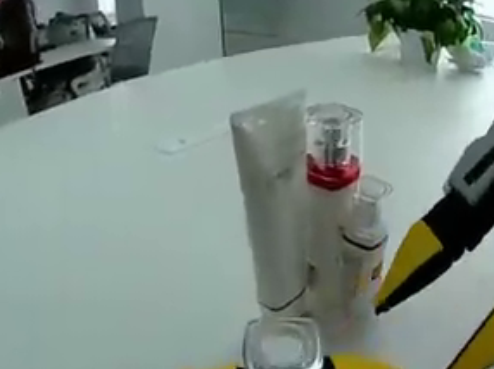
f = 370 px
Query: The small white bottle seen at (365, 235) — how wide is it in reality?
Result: 3.1 cm
